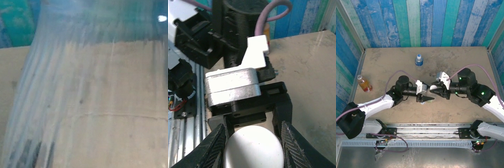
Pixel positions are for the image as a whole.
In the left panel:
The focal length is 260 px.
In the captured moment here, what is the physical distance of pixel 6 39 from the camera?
2.372 ft

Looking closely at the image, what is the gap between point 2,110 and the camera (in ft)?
1.57

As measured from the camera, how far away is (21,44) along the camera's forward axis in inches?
28.74

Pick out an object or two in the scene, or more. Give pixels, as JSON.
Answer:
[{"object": "clear ribbed bottle", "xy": [125, 123]}]

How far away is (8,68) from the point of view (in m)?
0.59

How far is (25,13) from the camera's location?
0.67 m

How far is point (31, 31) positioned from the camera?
702 millimetres
